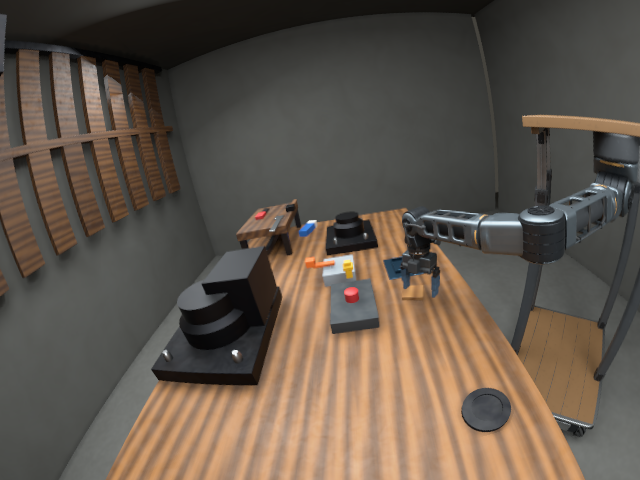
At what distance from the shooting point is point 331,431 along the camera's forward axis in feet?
1.592

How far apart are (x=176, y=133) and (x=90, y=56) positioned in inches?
63.32

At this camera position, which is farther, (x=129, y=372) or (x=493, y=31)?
(x=493, y=31)

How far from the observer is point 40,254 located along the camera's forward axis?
1.050 meters

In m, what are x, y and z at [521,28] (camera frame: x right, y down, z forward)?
(1.941, -2.038, 1.629)

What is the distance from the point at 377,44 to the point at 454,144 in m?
1.479

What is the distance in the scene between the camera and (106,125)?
177.8cm

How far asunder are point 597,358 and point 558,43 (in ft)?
7.670

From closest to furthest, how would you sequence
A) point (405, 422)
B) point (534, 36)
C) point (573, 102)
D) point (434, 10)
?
1. point (405, 422)
2. point (573, 102)
3. point (534, 36)
4. point (434, 10)

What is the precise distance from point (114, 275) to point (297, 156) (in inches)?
89.67

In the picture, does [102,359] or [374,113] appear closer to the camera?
[102,359]

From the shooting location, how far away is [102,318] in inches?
62.10

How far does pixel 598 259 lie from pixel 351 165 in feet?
8.959

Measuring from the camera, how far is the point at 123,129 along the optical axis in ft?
6.177

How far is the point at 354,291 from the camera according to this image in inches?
33.00

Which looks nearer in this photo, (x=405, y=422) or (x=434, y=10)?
(x=405, y=422)

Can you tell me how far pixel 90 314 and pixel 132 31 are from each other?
2269 mm

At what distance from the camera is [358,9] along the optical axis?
224.4 centimetres

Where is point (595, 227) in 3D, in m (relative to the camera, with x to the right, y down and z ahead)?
(0.633, -0.029, 0.418)

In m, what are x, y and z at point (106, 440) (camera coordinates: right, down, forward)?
(-1.327, 1.246, 1.047)

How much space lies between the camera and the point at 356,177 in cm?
317.6

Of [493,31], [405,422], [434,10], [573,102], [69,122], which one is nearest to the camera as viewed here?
[405,422]

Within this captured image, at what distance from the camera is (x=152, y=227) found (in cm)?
238.9
